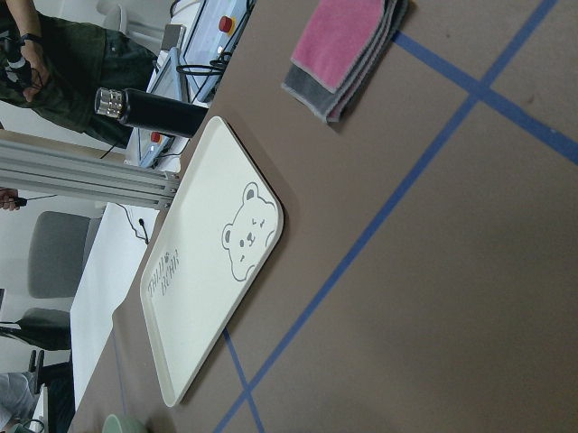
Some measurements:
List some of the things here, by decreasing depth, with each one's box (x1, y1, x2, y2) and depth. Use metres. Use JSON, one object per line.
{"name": "smartphone", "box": [161, 24, 186, 51], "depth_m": 1.134}
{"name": "red emergency stop button", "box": [219, 15, 234, 33], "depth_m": 0.794}
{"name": "black bottle", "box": [95, 88, 208, 137], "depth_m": 0.779}
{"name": "white bear tray", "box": [140, 117, 284, 406], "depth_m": 0.572}
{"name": "pink and gray cloth", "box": [282, 0, 408, 123], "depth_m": 0.411}

